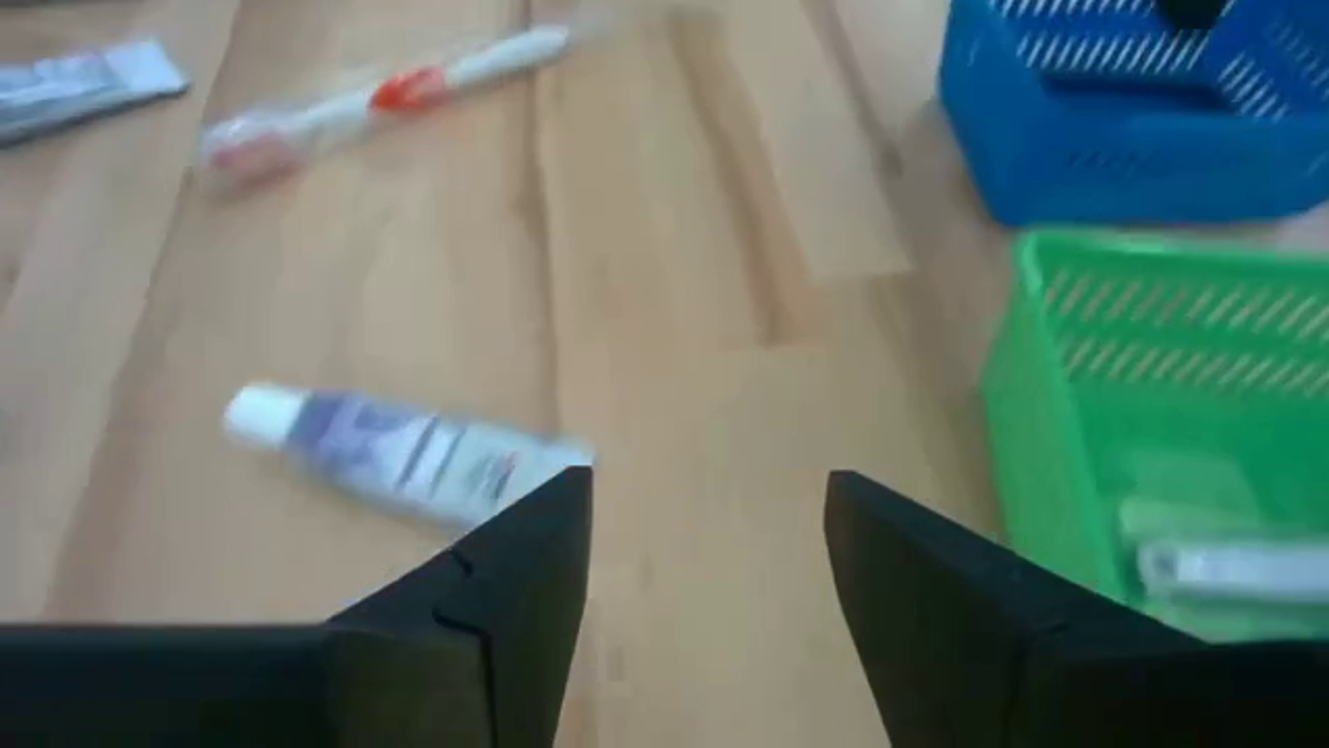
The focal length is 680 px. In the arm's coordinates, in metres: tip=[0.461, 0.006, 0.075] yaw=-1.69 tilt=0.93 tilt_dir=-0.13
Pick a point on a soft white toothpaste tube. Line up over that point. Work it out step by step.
Soft white toothpaste tube: pixel (63, 90)
Where the gripper would land: (692, 617)
Gap right in the image: about -0.245 m
Gap up in the image: about 0.193 m
Image right, in the arm's axes = (cos(yaw), sin(yaw)) = (cos(-1.69), sin(-1.69)) = (-0.119, -0.993)
Image up, in the arm's axes = (-sin(yaw), cos(yaw)) = (0.993, -0.119)
Move = gap right * image right + gap up * image up = -0.245 * (-0.119, -0.993) + 0.193 * (0.993, -0.119) = (0.221, 0.220) m
Goal = tip + move = (0.461, 0.006) + (0.221, 0.220) = (0.682, 0.226) m
Distance to move = sqrt(0.221^2 + 0.220^2) = 0.312 m
Lined up before the move (within 0.02 m)? 0.312 >= 0.02, so no
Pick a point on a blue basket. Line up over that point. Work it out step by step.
Blue basket: pixel (1132, 123)
Where the gripper would land: (692, 617)
Gap right in the image: about 0.141 m
Gap up in the image: about 0.139 m
Image right, in the arm's axes = (cos(yaw), sin(yaw)) = (cos(-1.69), sin(-1.69)) = (-0.119, -0.993)
Image up, in the arm's axes = (-sin(yaw), cos(yaw)) = (0.993, -0.119)
Move = gap right * image right + gap up * image up = 0.141 * (-0.119, -0.993) + 0.139 * (0.993, -0.119) = (0.121, -0.157) m
Goal = tip + move = (0.461, 0.006) + (0.121, -0.157) = (0.582, -0.151) m
Distance to move = sqrt(0.121^2 + (-0.157)^2) = 0.198 m
Lined up before the move (within 0.02 m)? 0.198 >= 0.02, so no
